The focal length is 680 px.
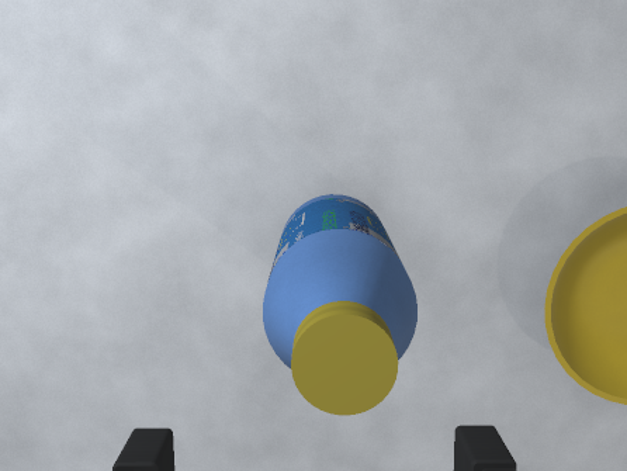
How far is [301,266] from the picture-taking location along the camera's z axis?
22.7 centimetres

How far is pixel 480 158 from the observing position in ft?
1.11

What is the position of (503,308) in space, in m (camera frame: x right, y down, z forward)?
(0.098, 0.037, 0.352)

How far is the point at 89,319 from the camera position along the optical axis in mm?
355

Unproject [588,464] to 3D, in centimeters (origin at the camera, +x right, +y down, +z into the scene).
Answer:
(14.7, 12.2, 36.8)

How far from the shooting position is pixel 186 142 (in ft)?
1.11

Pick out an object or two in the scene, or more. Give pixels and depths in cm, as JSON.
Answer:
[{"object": "bottle", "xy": [339, 295], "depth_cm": 20.9}]

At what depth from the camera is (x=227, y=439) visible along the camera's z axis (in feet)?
1.21

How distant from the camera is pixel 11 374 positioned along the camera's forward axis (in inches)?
14.24

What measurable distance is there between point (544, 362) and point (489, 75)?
150 millimetres

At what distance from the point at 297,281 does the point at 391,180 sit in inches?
5.21

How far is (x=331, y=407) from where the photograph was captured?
0.19 meters

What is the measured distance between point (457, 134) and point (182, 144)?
0.445ft

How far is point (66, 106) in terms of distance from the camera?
0.33 m
